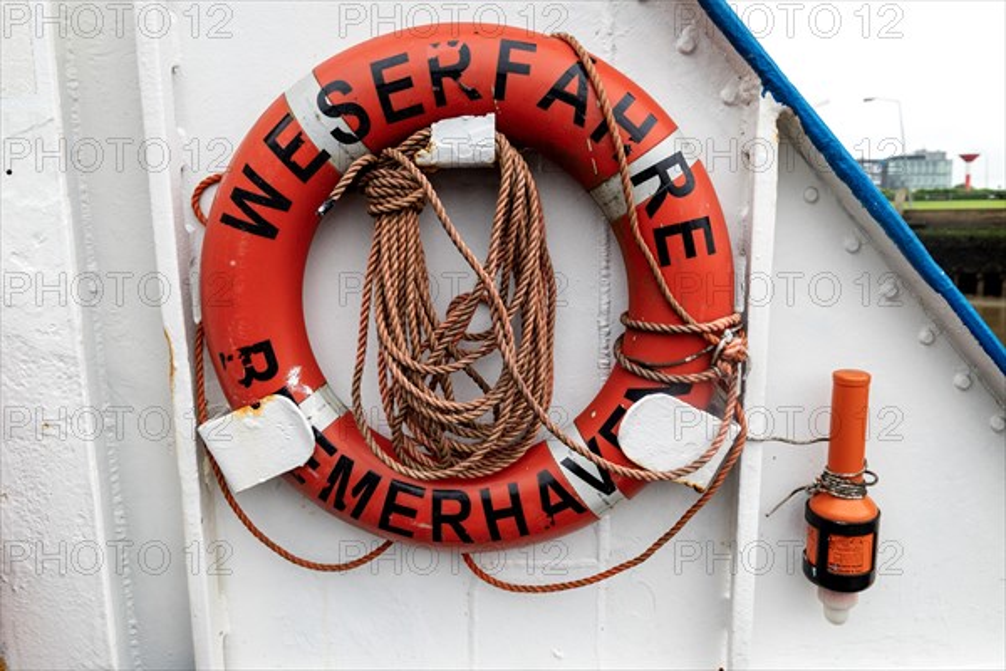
Prompt: How far does the orange and white buoy light holder lie from the point of view of this shot?
Response: Around 178 cm.

Prompt: Figure out the length of the orange and white buoy light holder.
Response: Around 37 cm.

Prompt: For a 15 cm opening, is the orange and white buoy light holder narrow enough? Reply YES or NO.
Response: YES.

Prompt: How wide is the lifebuoy ring from the gripper's point of view?
Response: Around 74 cm.

Prompt: Work out how far the lifebuoy ring is from the camera's viewpoint.
Response: Around 166 cm.

